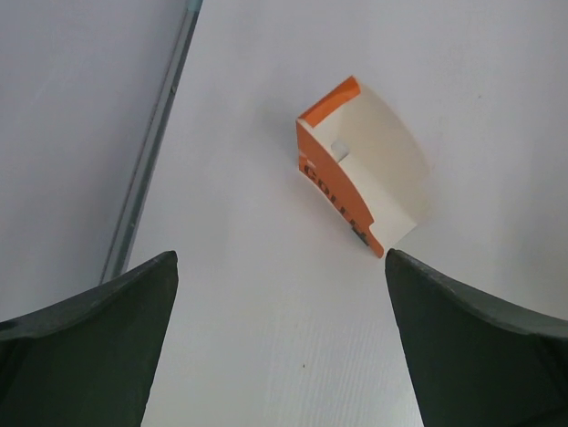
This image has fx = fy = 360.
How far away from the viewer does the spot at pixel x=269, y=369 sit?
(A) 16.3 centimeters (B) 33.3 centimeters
(B)
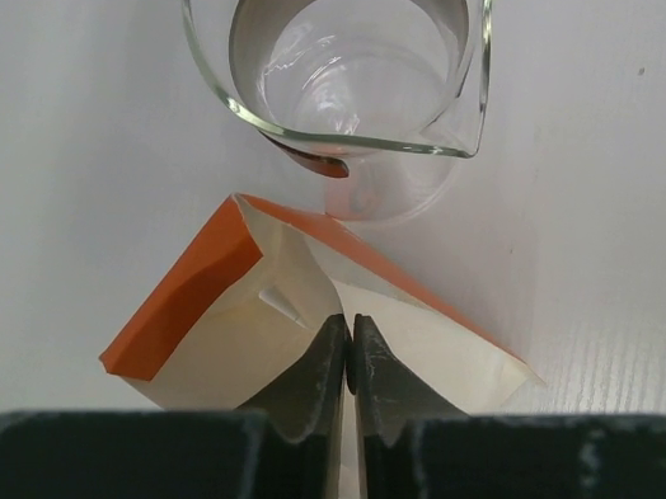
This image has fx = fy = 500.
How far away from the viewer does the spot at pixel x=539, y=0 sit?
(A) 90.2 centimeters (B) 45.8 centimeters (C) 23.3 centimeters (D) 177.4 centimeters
(C)
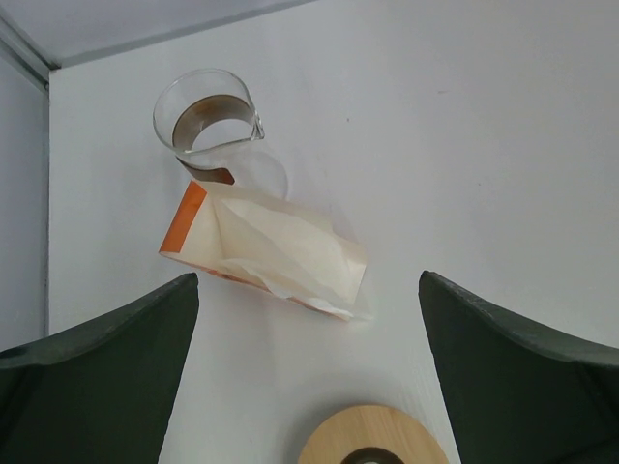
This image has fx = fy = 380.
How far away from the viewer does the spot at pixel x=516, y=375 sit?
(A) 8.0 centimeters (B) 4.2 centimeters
(A)
